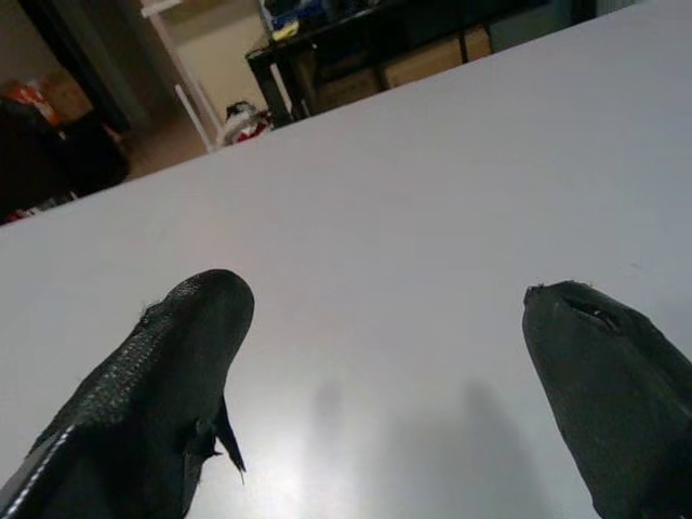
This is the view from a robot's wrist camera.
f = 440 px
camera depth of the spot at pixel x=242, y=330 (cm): 10
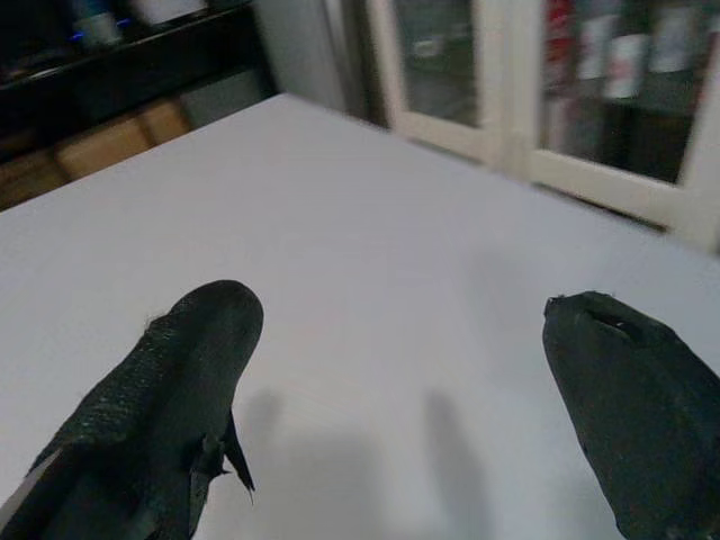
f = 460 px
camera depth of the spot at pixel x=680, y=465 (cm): 6
